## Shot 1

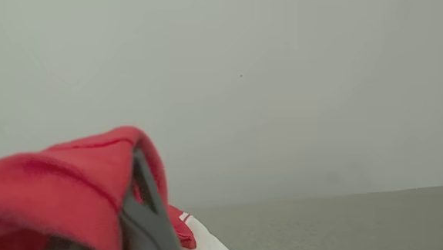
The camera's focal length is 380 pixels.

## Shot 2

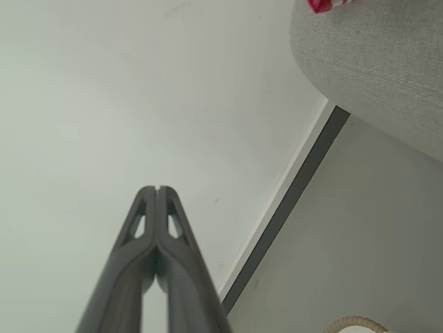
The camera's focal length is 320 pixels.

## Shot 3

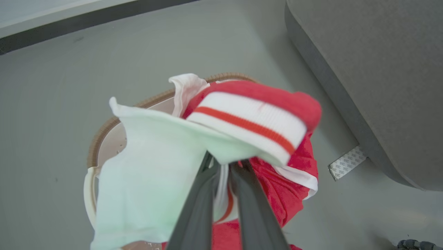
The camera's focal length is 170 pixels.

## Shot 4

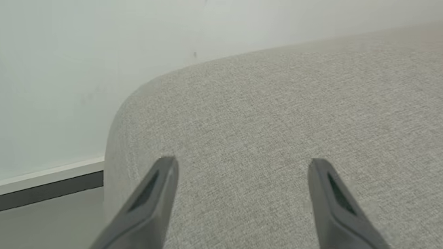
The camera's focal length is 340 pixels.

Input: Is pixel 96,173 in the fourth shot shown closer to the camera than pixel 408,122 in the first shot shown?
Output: yes
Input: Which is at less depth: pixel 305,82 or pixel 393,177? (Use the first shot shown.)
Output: pixel 305,82
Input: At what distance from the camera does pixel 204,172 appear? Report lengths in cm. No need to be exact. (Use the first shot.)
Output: 90 centimetres
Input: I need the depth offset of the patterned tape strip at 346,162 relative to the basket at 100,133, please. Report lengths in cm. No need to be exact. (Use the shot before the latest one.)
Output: 20 centimetres
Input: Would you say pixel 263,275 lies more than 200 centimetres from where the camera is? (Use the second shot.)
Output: no
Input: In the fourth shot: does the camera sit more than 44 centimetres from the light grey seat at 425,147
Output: no
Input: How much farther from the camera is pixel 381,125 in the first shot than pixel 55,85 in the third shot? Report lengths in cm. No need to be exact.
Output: 72 centimetres
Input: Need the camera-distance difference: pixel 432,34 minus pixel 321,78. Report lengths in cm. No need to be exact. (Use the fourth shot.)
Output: 5 centimetres
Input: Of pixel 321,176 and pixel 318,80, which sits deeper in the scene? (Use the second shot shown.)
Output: pixel 321,176
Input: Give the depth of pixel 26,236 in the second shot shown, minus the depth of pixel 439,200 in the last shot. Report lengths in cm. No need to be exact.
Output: 52 centimetres
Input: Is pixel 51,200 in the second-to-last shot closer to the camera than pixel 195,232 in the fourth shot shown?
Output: no
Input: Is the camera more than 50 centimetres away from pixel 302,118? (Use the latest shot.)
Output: no
